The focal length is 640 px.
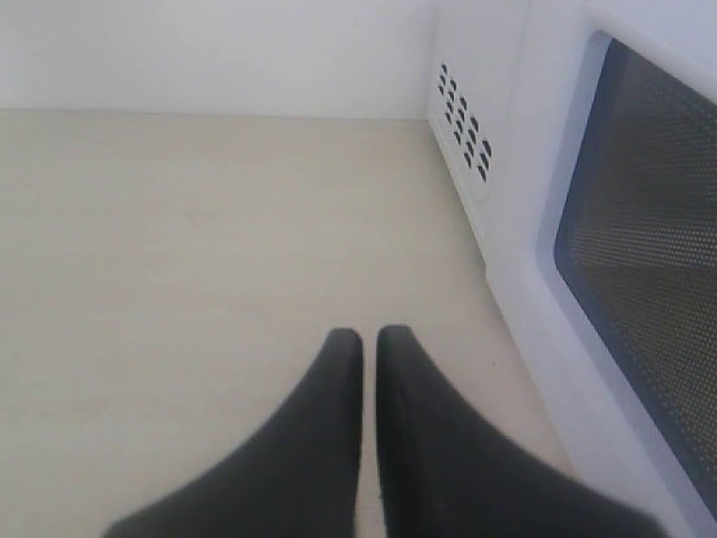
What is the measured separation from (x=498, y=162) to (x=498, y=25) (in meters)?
0.089

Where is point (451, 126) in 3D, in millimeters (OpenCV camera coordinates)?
(75, -115, 505)

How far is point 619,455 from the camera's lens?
10.67 inches

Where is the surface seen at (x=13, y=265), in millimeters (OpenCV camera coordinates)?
(-213, -3, 403)

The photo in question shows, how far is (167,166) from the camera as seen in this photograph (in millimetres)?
521

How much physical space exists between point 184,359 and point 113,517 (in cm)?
9.2

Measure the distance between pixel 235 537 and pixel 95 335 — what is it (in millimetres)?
332

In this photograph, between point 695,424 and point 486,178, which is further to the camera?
point 486,178

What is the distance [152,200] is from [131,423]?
0.690 feet

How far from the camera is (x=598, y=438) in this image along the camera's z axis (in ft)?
0.949

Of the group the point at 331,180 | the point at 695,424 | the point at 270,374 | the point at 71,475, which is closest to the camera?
the point at 695,424

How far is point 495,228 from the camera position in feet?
1.304

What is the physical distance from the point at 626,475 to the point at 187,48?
48.7 cm

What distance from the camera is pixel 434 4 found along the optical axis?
0.550 meters

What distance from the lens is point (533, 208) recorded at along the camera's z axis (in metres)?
0.355

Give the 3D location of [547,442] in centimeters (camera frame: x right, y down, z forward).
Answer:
(9.4, 8.6, 32.3)

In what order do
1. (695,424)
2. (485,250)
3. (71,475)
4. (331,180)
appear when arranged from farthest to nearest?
(331,180)
(485,250)
(71,475)
(695,424)

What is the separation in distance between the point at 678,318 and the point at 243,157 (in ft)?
1.302

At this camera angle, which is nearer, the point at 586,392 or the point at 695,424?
the point at 695,424

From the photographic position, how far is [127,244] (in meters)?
0.430

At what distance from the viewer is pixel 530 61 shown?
0.345 metres

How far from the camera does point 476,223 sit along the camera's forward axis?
434mm

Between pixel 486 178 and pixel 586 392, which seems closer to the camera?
pixel 586 392
